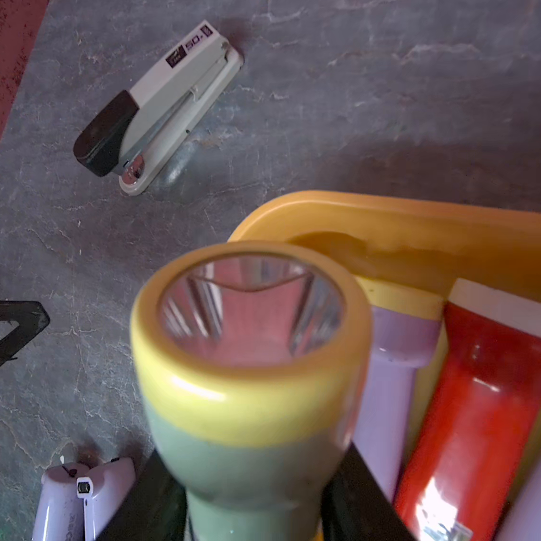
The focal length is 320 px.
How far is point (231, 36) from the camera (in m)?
0.276
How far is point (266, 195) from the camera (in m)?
0.238
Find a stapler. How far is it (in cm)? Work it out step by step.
Location: (134, 134)
Endpoints: (100, 175), (219, 34)
Size in pixels = sqrt((219 - 100)**2 + (175 - 34)**2) = 185 px
True size ~ 14.0 cm
Depth = focal length * true size / size in pixels = 320 * 14.0 / 185 = 24.2 cm
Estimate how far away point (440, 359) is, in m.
0.156
